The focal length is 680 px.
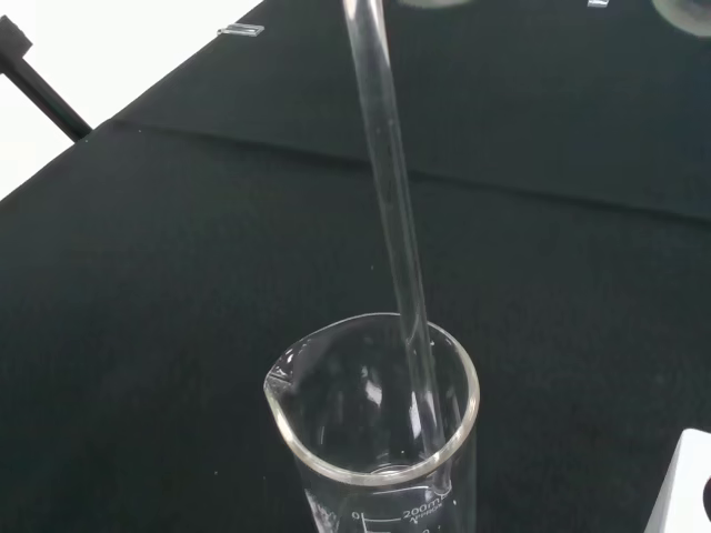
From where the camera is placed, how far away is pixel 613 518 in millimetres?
277

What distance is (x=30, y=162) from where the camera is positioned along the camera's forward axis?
56.2cm

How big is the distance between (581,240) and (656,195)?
63 millimetres

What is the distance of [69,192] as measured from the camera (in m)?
0.501

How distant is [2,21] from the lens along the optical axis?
0.539 m

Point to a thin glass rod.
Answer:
(391,211)

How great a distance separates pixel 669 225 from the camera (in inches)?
15.69

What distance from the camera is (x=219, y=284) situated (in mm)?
408

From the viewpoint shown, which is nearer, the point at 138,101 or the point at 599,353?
the point at 599,353

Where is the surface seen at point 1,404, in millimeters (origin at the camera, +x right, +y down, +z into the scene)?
(-187, 72, 359)

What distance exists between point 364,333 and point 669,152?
0.305 m

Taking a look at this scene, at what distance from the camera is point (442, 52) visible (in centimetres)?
59.5

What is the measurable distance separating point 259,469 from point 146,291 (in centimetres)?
15.1

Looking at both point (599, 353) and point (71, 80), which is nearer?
point (599, 353)

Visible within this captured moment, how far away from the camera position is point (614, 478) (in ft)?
0.948

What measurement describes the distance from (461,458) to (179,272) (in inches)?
10.15

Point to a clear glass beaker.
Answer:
[378,439]

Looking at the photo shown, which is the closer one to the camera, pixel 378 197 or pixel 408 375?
pixel 408 375

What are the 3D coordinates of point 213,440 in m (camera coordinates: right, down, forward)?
(-0.069, 0.083, 0.326)
